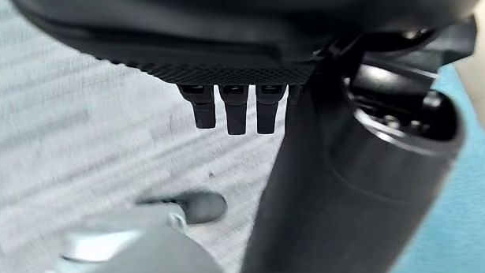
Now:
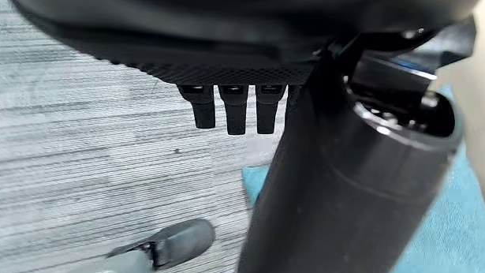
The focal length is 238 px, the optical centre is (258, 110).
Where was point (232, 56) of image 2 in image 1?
on the gripper
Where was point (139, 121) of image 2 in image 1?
[178, 152]
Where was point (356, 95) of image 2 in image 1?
on the gripper
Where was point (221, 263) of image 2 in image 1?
hidden
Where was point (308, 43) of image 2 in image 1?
on the gripper
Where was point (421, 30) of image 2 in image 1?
on the gripper
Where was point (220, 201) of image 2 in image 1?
hidden
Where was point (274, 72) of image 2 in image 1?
on the gripper
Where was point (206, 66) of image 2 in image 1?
on the gripper
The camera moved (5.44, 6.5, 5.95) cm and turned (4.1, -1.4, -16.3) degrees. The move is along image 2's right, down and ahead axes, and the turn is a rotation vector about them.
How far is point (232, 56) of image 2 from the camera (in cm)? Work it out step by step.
In image 1: it moves with the camera, so can't triangulate
Estimated depth ≈ 6.8 cm
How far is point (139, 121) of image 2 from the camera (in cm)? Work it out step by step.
In image 1: (178, 152)
Lens distortion: small
Corrected for the turn = (178, 152) rotated by (-4.1, 1.4, 16.3) degrees = (172, 146)
Shift in x = 172 - 139 = 33 px
Pixels from centre = 172 - 258 = -86 px
Depth = (focal length · move right - pixels from centre · move ahead) / shift = (238 · 5.44 - (-86) · 5.95) / 33 = (1294.72 - (-511.7)) / 33 = 1806.42 / 33 = 54.7 cm
